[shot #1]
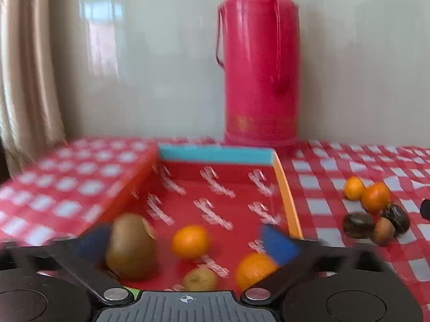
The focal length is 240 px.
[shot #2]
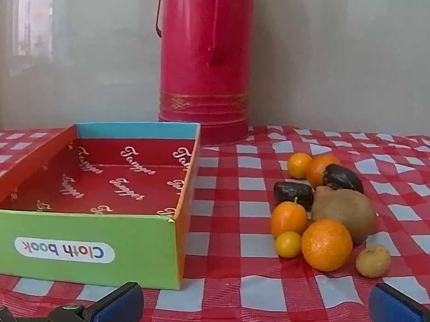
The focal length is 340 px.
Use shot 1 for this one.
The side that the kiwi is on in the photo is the left.
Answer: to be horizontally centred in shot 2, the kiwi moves left.
